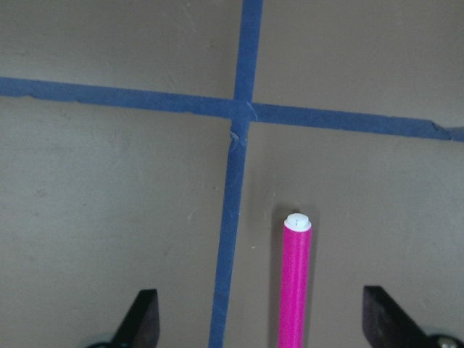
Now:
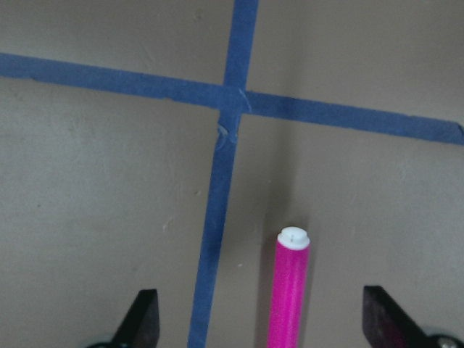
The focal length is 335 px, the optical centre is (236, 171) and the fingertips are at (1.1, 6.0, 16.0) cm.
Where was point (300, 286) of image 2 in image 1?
[305, 262]
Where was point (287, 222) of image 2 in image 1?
[292, 210]
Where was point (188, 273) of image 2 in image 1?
[210, 255]
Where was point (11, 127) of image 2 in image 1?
[61, 141]
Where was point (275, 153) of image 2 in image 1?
[279, 152]
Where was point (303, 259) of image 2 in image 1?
[306, 239]
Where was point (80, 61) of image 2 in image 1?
[116, 86]
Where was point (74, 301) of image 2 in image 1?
[116, 283]
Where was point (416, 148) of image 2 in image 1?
[397, 143]
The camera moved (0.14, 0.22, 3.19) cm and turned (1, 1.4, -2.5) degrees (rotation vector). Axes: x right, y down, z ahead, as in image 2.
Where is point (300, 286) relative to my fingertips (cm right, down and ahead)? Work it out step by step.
In image 1: (305, 262)
Lens distortion: small
Corrected for the turn = (305, 262) rotated by (-1, -1.4, 2.5) degrees = (293, 271)
Parallax in y = 271 − 286 = -15 px
Pixels from centre = 271 − 171 = 100 px
Depth = (focal length × move down − pixels from centre × move ahead) ÷ parallax = (335 × 0.22 − 100 × 3.19) ÷ (-15) = (73.7 − 319) ÷ (-15) = -245.3 ÷ (-15) = 16.4 cm
Right of the camera = (x − centre x) × depth ÷ focal length = (300 − 236) × 16.4 ÷ 335 = 3.1 cm
Down from the camera = (y − centre y) × depth ÷ focal length = (286 − 171) × 16.4 ÷ 335 = 5.6 cm
From the fingertips = (right, down, depth) − fingertips = (3.1, 5.6, 16.4) − (1.1, 6.0, 16.0) = (2.0, -0.4, 0.4) cm
Between the fingers? maybe
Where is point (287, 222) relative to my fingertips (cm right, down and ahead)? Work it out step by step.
In image 1: (292, 210)
Lens distortion: small
Corrected for the turn = (292, 210) rotated by (-1, -1.4, 2.5) degrees = (282, 218)
Parallax in x = 282 − 287 = -5 px, too small to triangulate
Depth by eye ≈ 16.2 cm
Right of the camera = (x − centre x) × depth ÷ focal length = (287 − 236) × 16.2 ÷ 335 = 2.5 cm
Down from the camera = (y − centre y) × depth ÷ focal length = (222 − 171) × 16.2 ÷ 335 = 2.5 cm
From the fingertips = (right, down, depth) − fingertips = (2.5, 2.5, 16.2) − (1.1, 6.0, 16.0) = (1.4, -3.5, 0.2) cm
Between the fingers? no
